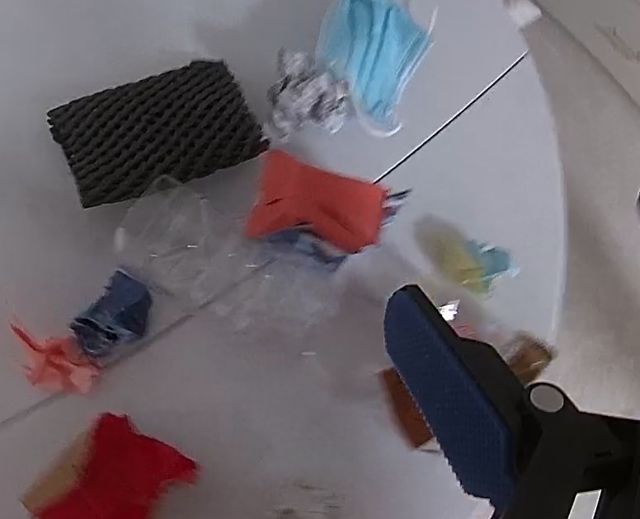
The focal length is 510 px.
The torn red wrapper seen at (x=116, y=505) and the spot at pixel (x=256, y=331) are 0.13 m apart.
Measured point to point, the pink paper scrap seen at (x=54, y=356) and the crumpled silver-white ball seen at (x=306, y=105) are 0.22 m apart.
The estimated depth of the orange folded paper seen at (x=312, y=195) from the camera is 0.26 m.
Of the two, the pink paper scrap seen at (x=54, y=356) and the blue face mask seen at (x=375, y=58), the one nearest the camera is the pink paper scrap.
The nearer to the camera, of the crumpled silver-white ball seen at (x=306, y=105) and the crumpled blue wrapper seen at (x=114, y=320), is the crumpled blue wrapper.
